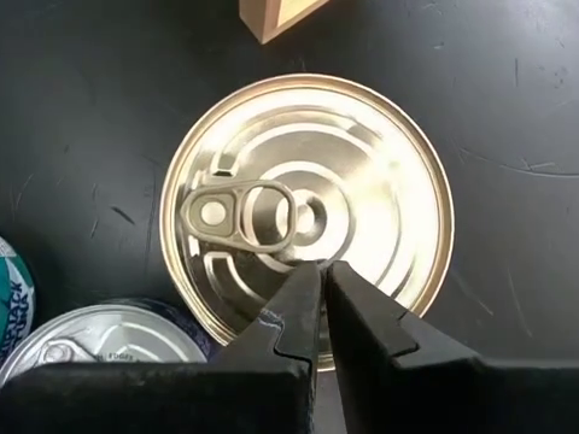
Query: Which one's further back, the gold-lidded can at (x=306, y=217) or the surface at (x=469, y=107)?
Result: The surface at (x=469, y=107).
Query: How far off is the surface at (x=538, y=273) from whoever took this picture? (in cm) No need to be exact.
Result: It's about 20 cm away.
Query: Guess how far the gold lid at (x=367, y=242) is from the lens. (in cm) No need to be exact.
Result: I'd say 11 cm.
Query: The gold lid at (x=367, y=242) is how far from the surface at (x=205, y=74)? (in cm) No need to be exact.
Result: approx 13 cm
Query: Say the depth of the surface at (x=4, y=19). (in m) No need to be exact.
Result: About 0.19 m.
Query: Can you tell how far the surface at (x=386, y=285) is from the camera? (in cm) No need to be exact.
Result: Depth: 11 cm.
